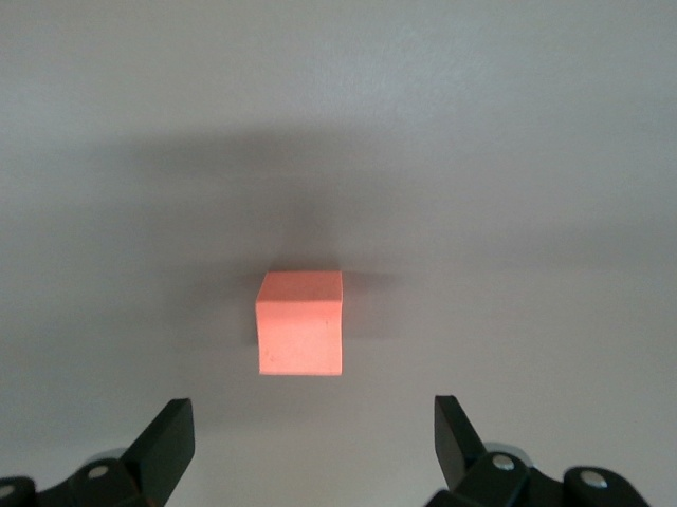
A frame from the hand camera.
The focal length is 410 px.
Looking down the gripper's axis, how far ahead of the tips is the orange block? No need to be exact.
=> approximately 0.12 m
Would a move to the left bring the gripper in line with the orange block?
=> yes
